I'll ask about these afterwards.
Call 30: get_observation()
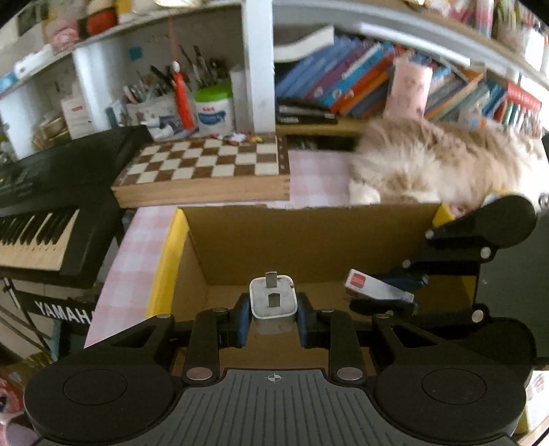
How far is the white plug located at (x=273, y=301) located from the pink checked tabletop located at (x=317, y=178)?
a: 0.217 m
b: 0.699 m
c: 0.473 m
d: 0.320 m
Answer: d: 0.320 m
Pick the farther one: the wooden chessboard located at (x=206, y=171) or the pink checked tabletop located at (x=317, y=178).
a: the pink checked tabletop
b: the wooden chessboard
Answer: a: the pink checked tabletop
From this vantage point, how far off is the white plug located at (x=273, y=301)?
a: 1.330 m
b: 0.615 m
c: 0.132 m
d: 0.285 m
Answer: c: 0.132 m
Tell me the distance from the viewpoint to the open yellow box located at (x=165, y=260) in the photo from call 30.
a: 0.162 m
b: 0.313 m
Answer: a: 0.162 m
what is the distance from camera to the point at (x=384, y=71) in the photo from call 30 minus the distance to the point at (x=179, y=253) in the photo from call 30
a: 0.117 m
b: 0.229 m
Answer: b: 0.229 m
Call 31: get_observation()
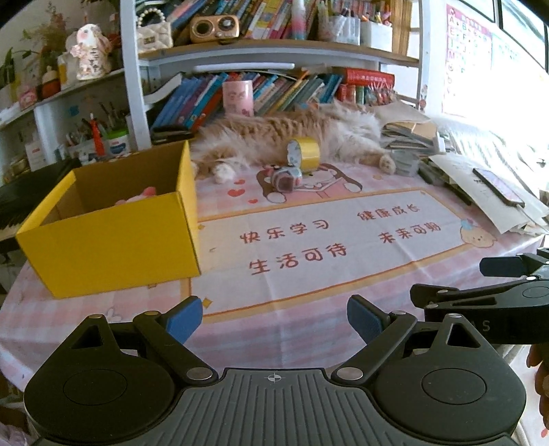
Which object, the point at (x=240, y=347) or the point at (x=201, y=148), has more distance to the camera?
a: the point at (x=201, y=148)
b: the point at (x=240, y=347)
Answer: a: the point at (x=201, y=148)
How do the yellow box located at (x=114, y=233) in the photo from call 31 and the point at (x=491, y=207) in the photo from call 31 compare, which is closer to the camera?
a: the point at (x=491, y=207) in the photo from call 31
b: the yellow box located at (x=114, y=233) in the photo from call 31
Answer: b: the yellow box located at (x=114, y=233) in the photo from call 31
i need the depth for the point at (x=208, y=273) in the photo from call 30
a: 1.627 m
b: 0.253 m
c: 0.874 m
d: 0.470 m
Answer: b: 0.253 m
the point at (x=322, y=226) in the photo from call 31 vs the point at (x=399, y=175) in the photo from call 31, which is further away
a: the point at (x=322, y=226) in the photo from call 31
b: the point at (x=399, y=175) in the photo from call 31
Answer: b: the point at (x=399, y=175) in the photo from call 31
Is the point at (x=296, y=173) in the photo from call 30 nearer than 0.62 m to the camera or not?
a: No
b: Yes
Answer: b: Yes
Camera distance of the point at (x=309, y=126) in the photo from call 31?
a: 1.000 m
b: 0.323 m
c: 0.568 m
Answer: c: 0.568 m
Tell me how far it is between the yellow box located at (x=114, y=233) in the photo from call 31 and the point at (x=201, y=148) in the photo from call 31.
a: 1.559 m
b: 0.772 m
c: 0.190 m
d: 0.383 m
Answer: d: 0.383 m
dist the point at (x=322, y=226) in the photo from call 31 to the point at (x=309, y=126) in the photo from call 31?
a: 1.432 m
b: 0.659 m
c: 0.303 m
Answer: c: 0.303 m
